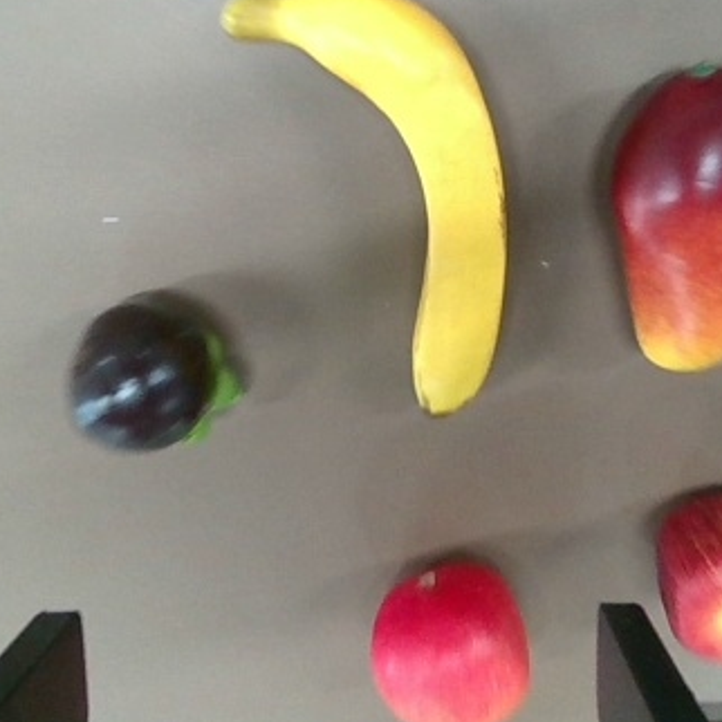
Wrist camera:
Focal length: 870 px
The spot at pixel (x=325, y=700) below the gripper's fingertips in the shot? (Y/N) Y
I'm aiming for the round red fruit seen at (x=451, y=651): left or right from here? Right
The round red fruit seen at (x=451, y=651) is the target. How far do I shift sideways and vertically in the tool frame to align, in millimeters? 32 mm to the right, 114 mm down
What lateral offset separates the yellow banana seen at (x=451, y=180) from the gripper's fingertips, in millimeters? 29 mm to the right
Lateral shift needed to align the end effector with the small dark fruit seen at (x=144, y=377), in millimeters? 93 mm to the left
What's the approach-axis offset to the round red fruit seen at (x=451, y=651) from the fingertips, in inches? 8.4 in
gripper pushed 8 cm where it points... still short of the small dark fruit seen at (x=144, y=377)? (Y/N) Y
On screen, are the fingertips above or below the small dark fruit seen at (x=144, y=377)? Below
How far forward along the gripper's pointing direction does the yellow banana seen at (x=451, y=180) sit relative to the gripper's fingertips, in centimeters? 17.3 cm
